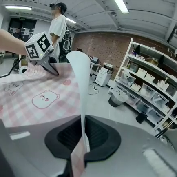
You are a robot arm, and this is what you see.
Prompt: Give an estimate of the distance between the brick wall located at [102, 47] and the point at [129, 84]. Measure in feet. Digits only.
Response: 7.4

Prompt: Tell which is farther away: the brick wall located at [102, 47] or the point at [79, 44].
Response: point at [79, 44]

Prompt: What's the camera's distance to the point at [94, 110]? Measure in feet. Digits only.
Response: 4.3

Prompt: Checking: how far is the point at [129, 84] from my camera right now? Measure in feet. Digits only.
Response: 5.3

Prompt: Which is at a greater distance from the camera, the point at [57, 67] or the point at [102, 79]?
Response: point at [102, 79]

